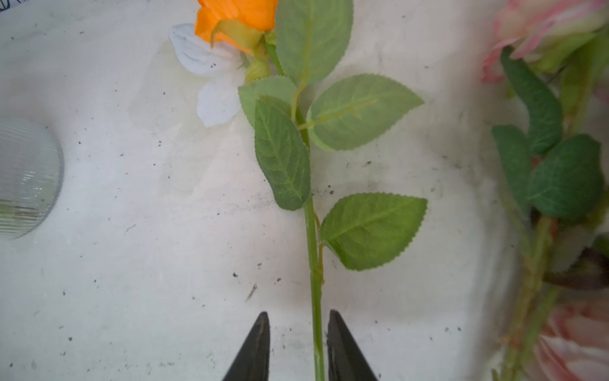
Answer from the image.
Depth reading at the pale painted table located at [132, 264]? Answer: 145 millimeters.
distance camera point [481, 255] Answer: 112 millimeters.
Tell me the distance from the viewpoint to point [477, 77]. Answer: 122 millimeters.
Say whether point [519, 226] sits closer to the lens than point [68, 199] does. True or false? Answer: True.
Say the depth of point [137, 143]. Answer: 155 millimeters.
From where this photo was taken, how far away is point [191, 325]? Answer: 134 millimeters.
